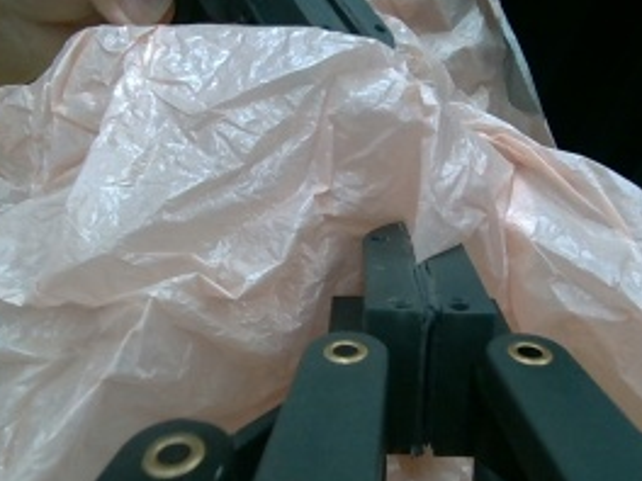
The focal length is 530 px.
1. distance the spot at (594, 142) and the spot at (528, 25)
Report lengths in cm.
42.7 cm
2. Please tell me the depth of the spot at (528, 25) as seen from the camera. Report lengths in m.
1.429 m
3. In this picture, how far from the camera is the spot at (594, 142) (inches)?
62.0 in
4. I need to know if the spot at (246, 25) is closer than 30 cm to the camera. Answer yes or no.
yes
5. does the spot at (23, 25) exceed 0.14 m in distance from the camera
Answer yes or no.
yes
